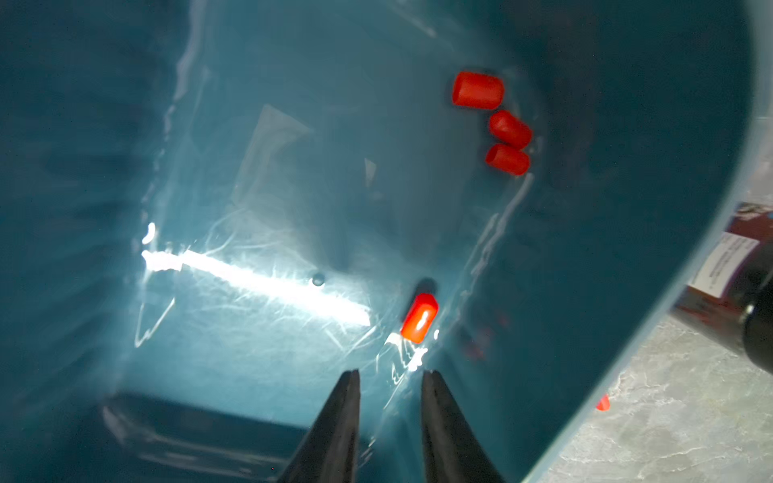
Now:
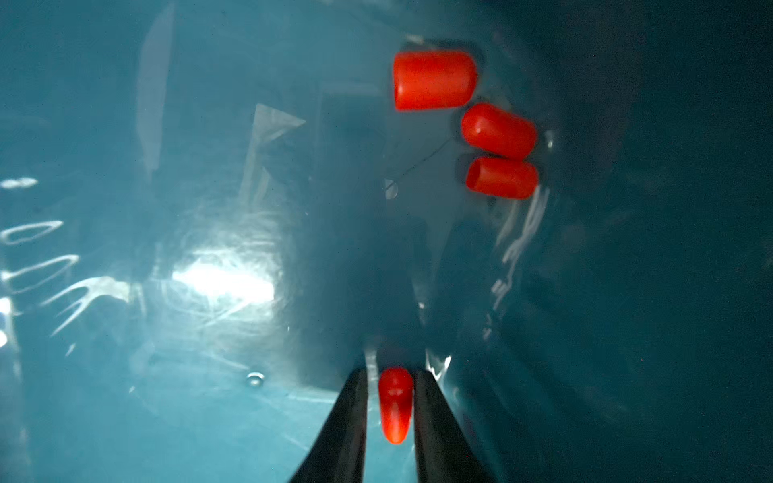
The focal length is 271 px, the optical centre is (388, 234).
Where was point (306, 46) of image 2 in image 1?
[402, 59]
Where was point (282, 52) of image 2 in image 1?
[387, 60]
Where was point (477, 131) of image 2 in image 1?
[498, 126]
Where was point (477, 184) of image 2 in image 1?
[493, 160]
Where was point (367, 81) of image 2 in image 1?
[434, 86]
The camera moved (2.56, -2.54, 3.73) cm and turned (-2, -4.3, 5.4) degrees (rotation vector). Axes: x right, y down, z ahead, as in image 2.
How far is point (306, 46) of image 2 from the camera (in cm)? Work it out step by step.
Match in image 1: (402, 59)
Lens distortion: small, but non-square pixels can throw off triangulation
Depth ≈ 6.2 cm
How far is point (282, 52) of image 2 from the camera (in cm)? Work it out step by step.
Match in image 1: (387, 60)
Lens distortion: small, but non-square pixels can throw off triangulation
Depth ≈ 6.2 cm
